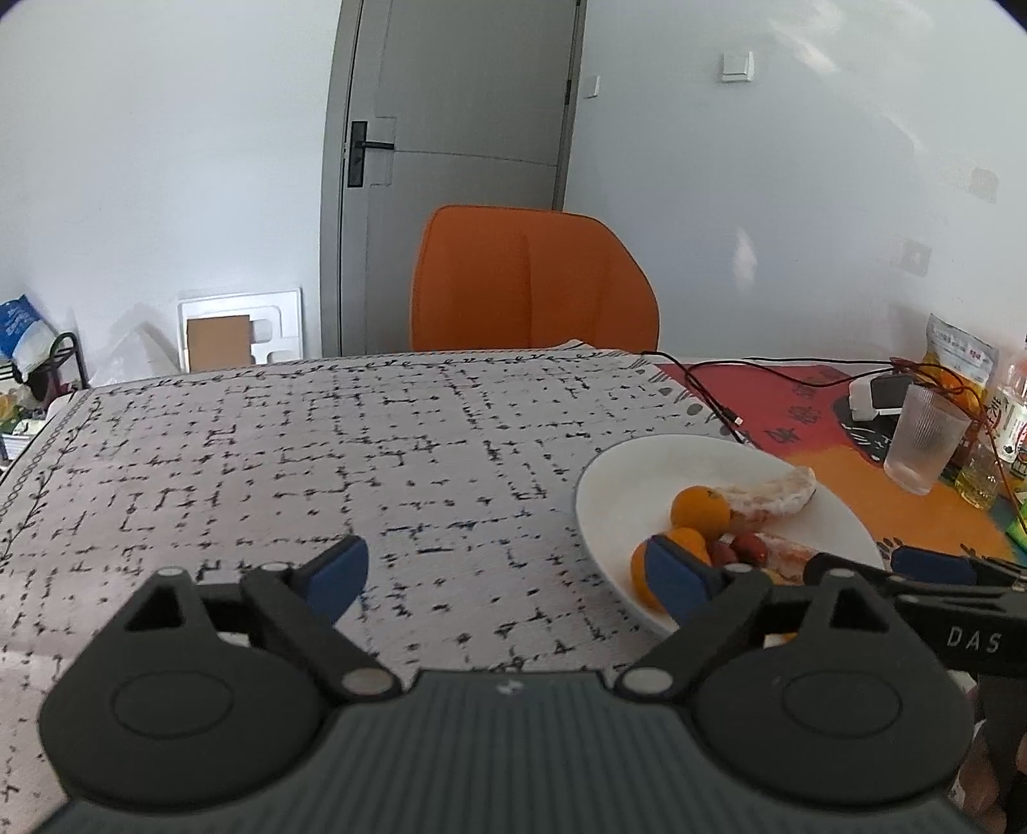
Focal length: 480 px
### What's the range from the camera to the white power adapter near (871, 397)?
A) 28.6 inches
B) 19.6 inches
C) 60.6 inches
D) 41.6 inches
B

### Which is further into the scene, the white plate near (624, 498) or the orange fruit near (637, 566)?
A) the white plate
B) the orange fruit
A

